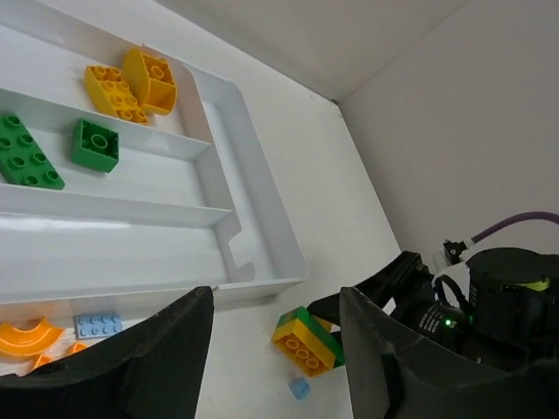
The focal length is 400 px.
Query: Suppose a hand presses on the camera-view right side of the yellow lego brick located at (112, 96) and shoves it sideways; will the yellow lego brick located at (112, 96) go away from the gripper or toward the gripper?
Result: away from the gripper
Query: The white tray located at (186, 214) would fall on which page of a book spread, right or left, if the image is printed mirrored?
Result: right
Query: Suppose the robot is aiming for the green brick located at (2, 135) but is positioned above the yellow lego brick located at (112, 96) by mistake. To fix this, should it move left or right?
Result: left
